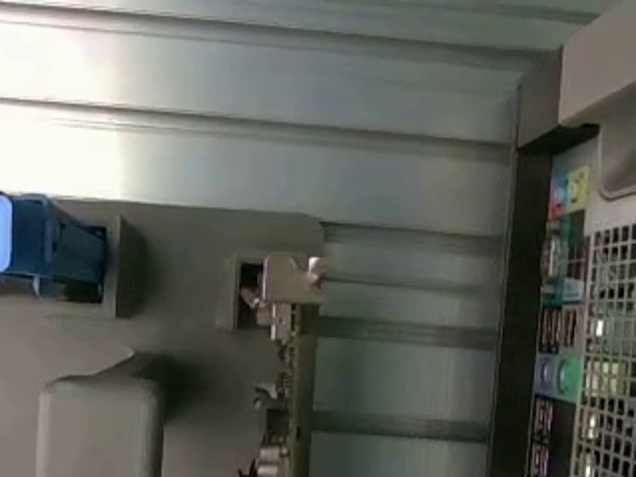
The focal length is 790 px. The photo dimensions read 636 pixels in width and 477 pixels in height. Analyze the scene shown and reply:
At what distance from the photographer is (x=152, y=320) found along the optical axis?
316 mm

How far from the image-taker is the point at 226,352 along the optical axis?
319 millimetres

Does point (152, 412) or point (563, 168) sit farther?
point (563, 168)

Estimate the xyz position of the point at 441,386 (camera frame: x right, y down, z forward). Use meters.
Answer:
(0.052, 0.063, 0.334)

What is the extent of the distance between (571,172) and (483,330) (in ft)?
0.24

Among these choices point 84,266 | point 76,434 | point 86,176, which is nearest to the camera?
point 76,434

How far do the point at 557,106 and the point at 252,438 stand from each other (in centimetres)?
17.2

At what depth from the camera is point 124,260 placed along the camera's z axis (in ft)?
0.95

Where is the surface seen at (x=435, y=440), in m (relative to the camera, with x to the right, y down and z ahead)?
(0.050, 0.085, 0.332)

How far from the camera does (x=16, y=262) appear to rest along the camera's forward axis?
161 mm

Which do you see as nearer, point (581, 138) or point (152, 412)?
point (152, 412)

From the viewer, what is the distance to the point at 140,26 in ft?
1.09

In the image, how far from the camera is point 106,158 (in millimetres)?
325

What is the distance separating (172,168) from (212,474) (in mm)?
128

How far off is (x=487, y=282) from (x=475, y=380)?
0.136 feet

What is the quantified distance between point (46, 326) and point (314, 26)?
0.17m

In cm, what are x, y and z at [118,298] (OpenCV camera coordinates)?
(-7.4, 2.2, 28.5)

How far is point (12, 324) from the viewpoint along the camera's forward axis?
0.31 m

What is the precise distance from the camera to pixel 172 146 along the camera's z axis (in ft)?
1.08

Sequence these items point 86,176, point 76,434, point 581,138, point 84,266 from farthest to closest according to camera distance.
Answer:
point 86,176 → point 581,138 → point 84,266 → point 76,434

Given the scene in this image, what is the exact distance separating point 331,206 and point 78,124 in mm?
111

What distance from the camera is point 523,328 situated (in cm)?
32.2
